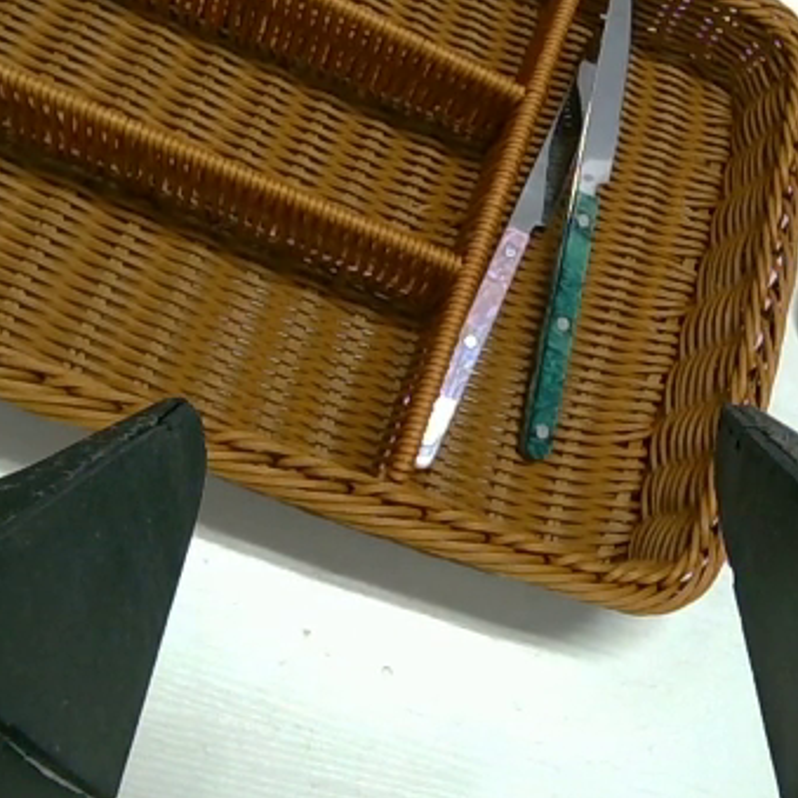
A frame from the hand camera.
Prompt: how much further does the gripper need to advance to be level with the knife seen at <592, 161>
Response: 22.8 cm

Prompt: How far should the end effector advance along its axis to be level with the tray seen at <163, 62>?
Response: 25.5 cm

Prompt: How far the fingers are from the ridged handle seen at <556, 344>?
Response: 24.2 cm

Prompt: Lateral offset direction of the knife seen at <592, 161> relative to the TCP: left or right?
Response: right

